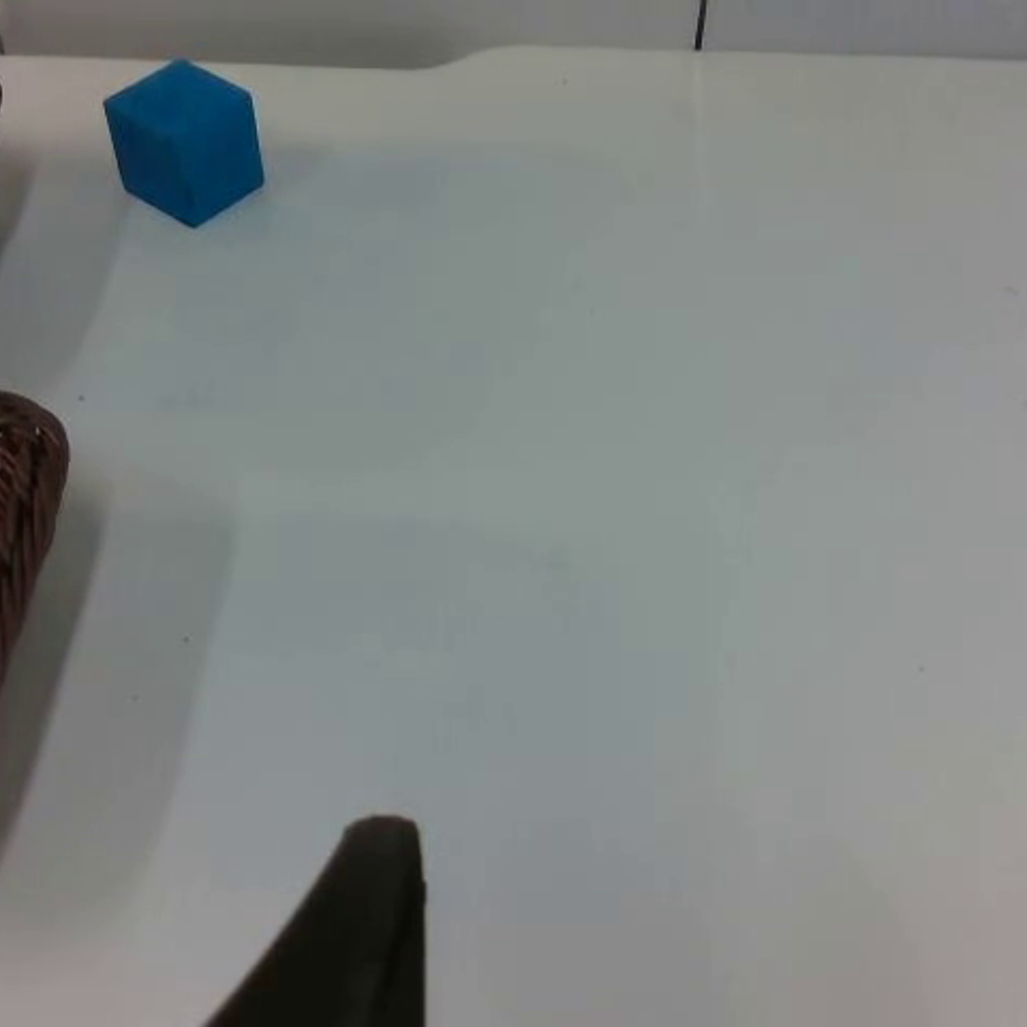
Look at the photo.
Q1. 3 centimetres wide hole, the blue cube located at (x=185, y=140) pass or not
A1. No

